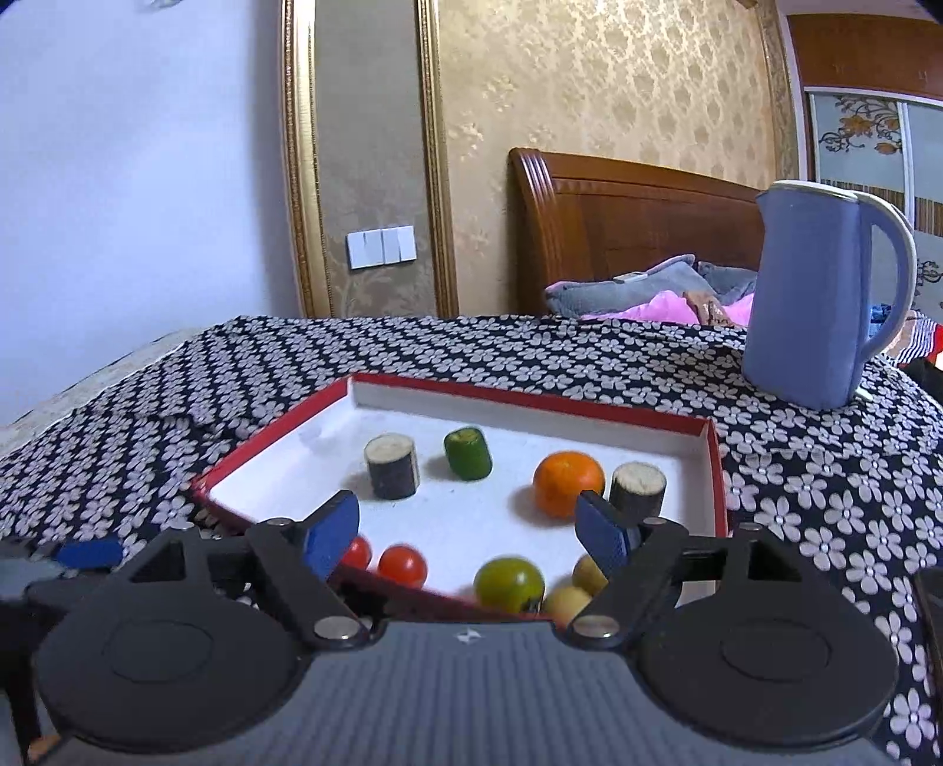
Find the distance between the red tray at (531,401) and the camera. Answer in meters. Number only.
0.339
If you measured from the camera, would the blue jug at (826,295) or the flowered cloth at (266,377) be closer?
blue jug
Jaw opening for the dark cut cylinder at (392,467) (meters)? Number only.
0.033
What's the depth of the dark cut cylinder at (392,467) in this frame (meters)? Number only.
0.275
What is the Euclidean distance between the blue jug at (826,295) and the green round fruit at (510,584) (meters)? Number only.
0.406
